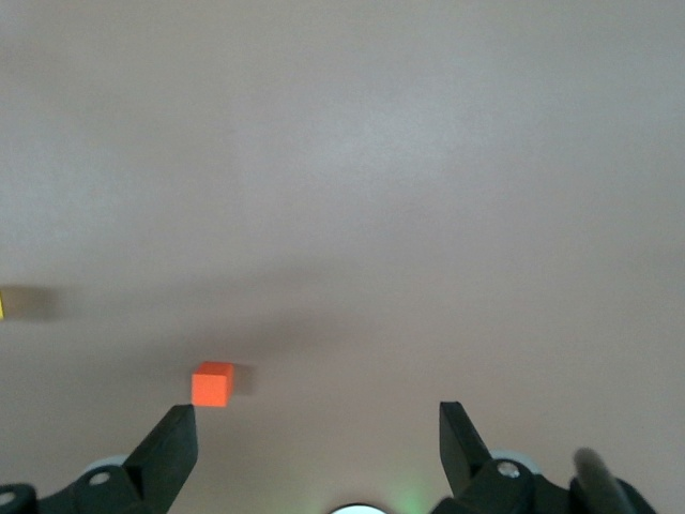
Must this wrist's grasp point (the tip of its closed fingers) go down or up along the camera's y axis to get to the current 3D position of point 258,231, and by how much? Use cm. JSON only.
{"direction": "up", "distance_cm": 10.1}

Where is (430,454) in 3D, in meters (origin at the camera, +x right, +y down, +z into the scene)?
(0.145, 0.331, 0.697)

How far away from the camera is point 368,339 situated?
2.173ft

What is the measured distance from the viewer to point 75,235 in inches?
24.34

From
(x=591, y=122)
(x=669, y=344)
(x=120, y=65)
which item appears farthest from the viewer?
(x=669, y=344)

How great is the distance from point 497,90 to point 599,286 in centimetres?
35.3

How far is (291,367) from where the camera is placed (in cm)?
66.4

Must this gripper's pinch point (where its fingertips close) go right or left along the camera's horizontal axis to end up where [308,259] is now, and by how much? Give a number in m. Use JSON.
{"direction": "left", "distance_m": 0.045}

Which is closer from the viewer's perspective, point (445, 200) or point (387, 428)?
point (445, 200)

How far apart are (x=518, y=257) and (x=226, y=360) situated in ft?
1.611

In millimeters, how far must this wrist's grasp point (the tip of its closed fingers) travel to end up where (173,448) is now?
55

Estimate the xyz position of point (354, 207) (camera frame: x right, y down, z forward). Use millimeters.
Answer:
(15, -78, 631)

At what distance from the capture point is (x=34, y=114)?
0.591 meters

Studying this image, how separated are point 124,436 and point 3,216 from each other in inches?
15.20

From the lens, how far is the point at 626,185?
0.644m

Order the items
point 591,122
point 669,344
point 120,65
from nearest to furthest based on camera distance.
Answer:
point 120,65, point 591,122, point 669,344

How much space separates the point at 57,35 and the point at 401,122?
1.653ft

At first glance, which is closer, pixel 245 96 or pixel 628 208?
pixel 245 96

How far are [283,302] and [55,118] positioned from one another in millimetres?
425

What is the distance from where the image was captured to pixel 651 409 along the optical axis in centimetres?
70.2

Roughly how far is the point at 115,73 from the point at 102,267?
11.20 inches

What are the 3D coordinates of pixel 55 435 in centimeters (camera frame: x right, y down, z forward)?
(-46.9, 28.5, 66.3)

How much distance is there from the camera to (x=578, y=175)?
63.8 centimetres

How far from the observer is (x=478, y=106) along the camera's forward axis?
0.617m

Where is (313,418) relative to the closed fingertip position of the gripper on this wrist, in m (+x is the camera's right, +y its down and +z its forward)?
(-0.042, 0.202, 0.514)

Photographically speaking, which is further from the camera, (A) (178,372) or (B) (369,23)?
(A) (178,372)

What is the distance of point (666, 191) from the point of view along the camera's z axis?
64.7cm
